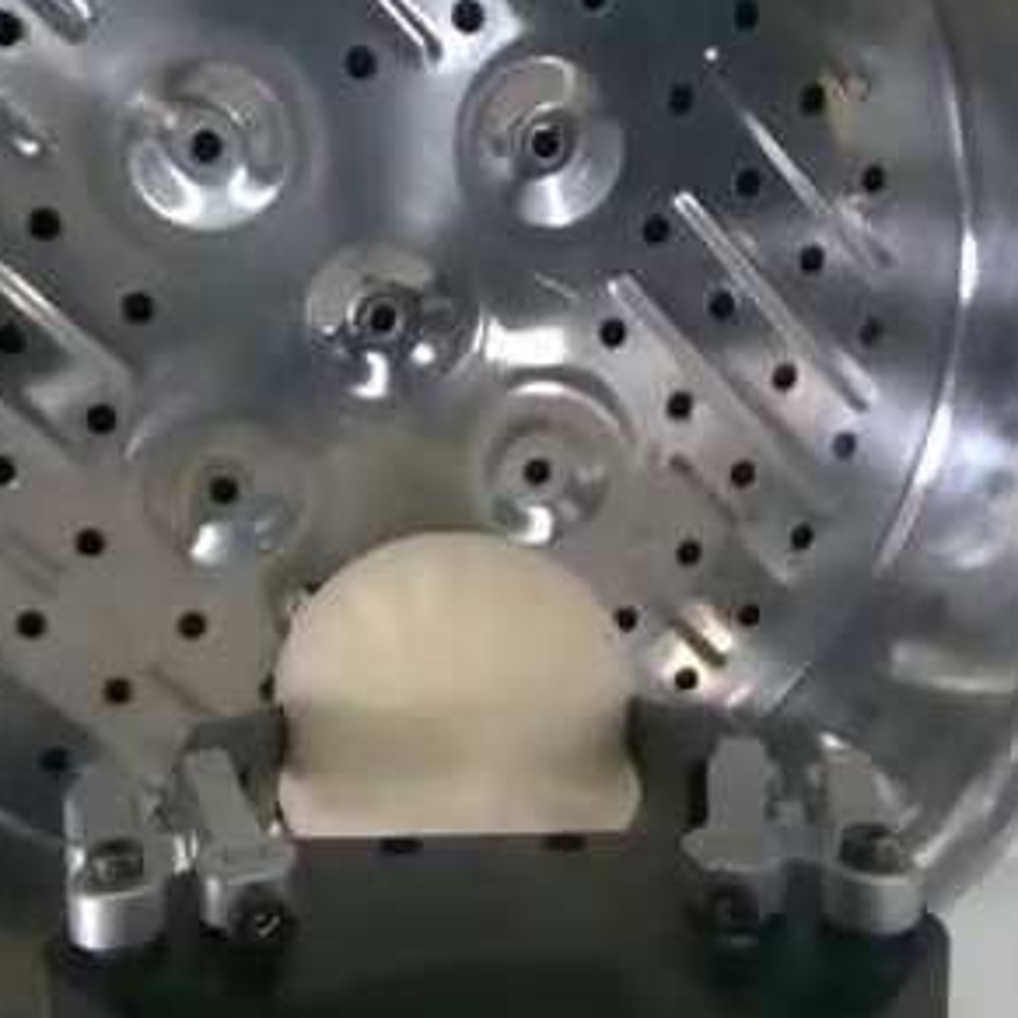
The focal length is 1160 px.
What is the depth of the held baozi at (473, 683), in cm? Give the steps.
True size ≈ 7.4 cm
Edges: (278, 683), (634, 683)
Apparent size = 634 - 278 = 356 px
Distance from the camera = focal length × true size / apparent size = 1160 × 7.4 / 356 = 24.1 cm
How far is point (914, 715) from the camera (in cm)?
25.6
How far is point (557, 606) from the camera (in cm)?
24.0
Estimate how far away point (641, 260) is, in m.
0.257
